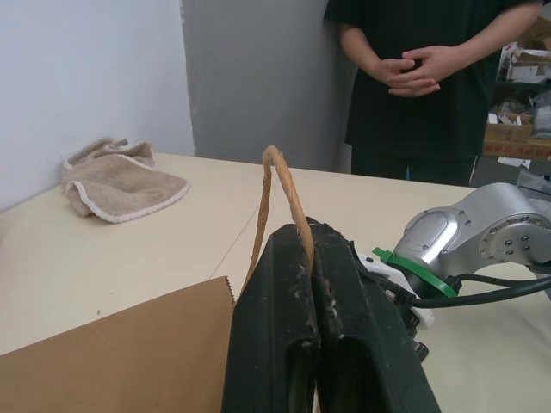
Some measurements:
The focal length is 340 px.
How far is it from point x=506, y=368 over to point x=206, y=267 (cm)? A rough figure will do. Roughly 34 cm
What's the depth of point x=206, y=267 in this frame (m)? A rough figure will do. Roughly 0.44 m
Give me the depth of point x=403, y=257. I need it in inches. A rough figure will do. Roughly 11 in
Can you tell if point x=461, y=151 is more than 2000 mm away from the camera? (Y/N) N
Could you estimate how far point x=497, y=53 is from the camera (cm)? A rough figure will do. Roughly 81 cm
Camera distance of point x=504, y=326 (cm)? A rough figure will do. Roughly 35 cm
